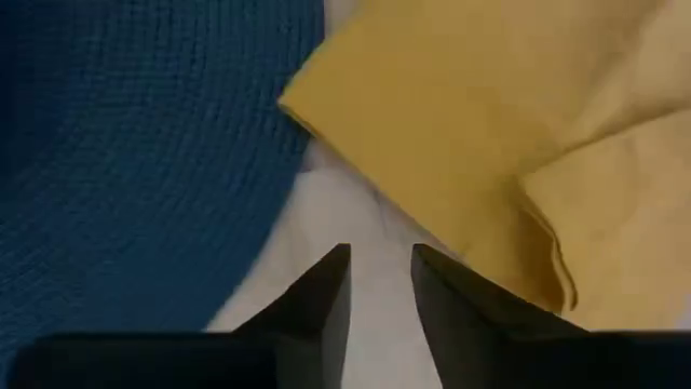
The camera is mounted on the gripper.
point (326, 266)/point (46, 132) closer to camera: point (326, 266)
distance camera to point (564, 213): 16 cm
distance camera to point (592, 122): 17 cm
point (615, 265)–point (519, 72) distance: 11 cm
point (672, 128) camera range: 18 cm
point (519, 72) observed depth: 17 cm
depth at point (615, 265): 17 cm
